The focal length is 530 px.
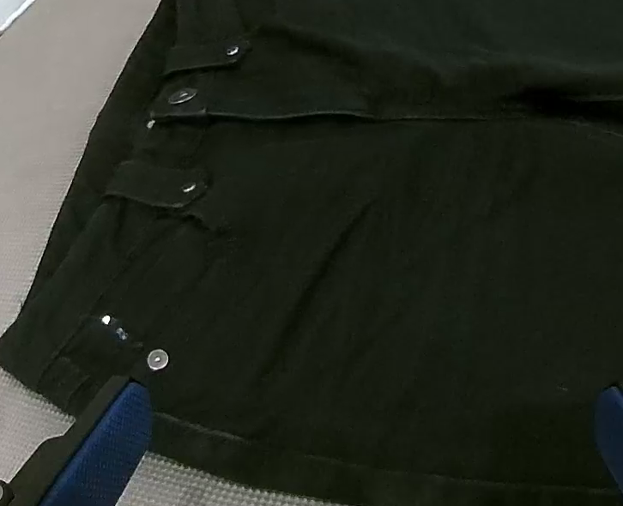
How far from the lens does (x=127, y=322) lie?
0.770 feet

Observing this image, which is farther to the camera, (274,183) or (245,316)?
(274,183)

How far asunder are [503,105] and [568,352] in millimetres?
141

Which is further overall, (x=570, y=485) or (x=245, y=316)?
(x=245, y=316)

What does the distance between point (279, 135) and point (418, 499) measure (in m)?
0.20

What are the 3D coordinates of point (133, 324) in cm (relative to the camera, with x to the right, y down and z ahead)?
(-8.3, 3.3, 23.4)

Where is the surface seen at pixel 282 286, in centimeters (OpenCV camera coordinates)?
(-1.3, 1.5, 23.5)

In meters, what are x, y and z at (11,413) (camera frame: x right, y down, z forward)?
(-0.155, 0.082, 0.231)

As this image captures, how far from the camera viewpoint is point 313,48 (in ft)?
1.02

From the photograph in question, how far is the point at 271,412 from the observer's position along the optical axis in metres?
0.20

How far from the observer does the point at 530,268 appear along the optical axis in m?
0.22

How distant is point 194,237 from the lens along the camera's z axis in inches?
10.05

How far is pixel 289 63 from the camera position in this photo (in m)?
0.31

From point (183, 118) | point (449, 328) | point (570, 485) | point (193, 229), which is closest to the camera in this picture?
point (570, 485)

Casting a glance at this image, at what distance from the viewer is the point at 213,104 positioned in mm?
301

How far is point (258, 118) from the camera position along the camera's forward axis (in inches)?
11.44

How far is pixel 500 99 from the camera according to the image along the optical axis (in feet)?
0.87

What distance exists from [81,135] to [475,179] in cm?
25.7

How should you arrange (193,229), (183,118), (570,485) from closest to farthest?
(570,485) < (193,229) < (183,118)

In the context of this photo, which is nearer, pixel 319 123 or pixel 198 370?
pixel 198 370

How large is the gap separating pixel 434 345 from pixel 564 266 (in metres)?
0.07

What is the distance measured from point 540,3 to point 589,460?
31.5cm

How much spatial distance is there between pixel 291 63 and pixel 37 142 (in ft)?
0.63
